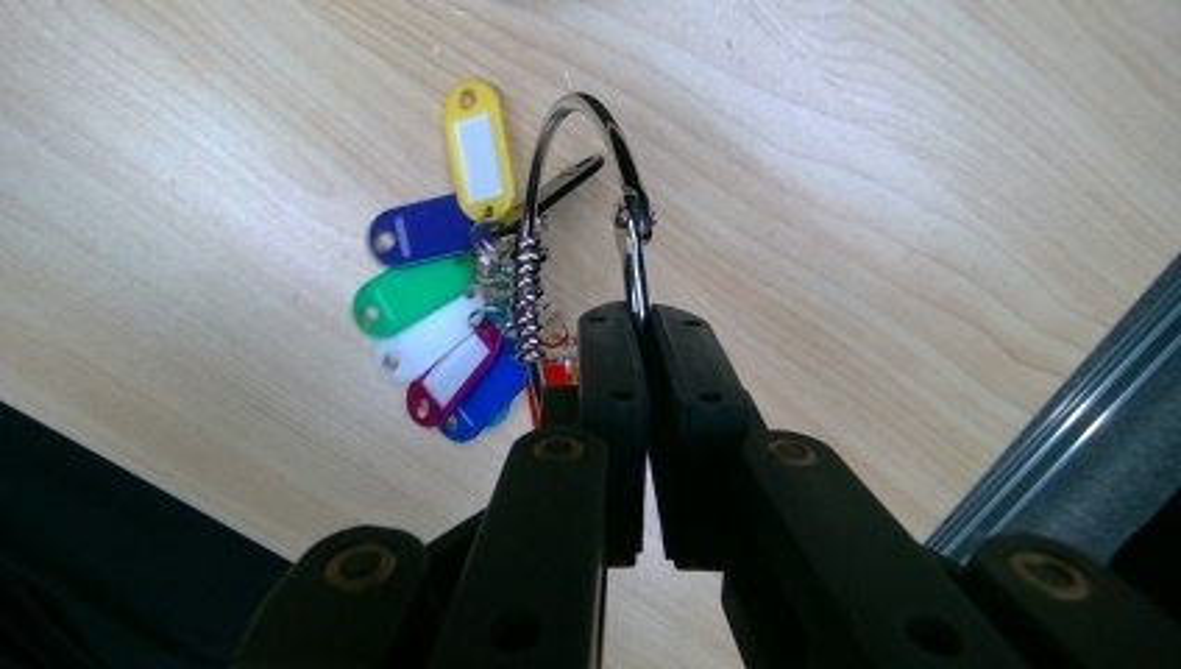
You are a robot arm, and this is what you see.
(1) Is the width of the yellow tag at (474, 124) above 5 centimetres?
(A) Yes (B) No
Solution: B
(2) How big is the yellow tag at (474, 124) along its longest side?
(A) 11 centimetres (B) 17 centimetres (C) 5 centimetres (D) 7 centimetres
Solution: C
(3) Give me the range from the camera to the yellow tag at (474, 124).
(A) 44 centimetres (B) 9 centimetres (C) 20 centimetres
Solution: C
